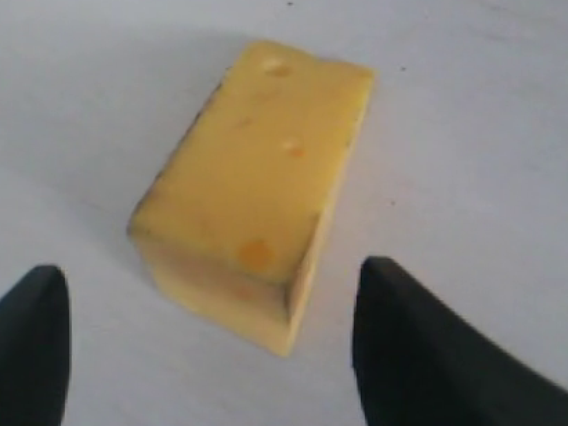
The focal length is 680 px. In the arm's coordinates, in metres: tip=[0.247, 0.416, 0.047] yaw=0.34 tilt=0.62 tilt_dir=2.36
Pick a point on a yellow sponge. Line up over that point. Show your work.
Yellow sponge: pixel (253, 191)
Going straight down, the gripper lands at: (226, 305)
Error right in the image ≈ 0.007 m
Error up in the image ≈ 0.022 m
Image right, in the arm's axes = (cos(yaw), sin(yaw)) = (cos(0.34), sin(0.34)) = (0.943, 0.333)
Image up, in the arm's axes = (-sin(yaw), cos(yaw)) = (-0.333, 0.943)
Move = error right × image right + error up × image up = 0.007 × (0.943, 0.333) + 0.022 × (-0.333, 0.943) = (-0.001, 0.023) m
Goal = tip + move = (0.247, 0.416) + (-0.001, 0.023) = (0.246, 0.439) m
Distance to move = √((-0.001)² + 0.023²) = 0.023 m
Lined up before moving (within 0.02 m)? 0.023 ≥ 0.02, so no
